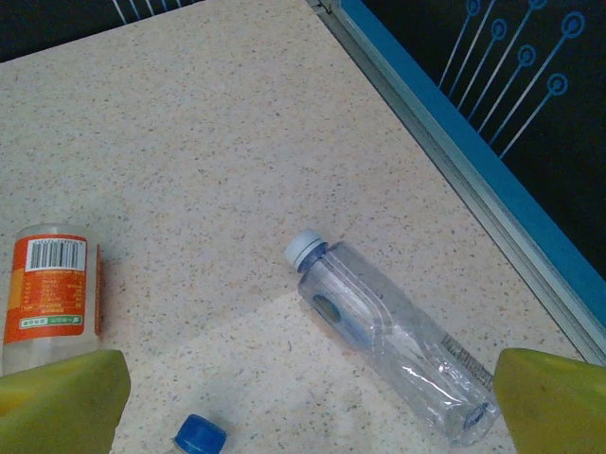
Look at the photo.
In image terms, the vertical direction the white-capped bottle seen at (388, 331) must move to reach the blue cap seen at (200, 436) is down.
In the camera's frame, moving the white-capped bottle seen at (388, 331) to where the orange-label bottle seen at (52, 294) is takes 23 cm to the left, 2 cm up and 1 cm forward.
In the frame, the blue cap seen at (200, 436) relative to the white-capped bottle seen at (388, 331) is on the left.
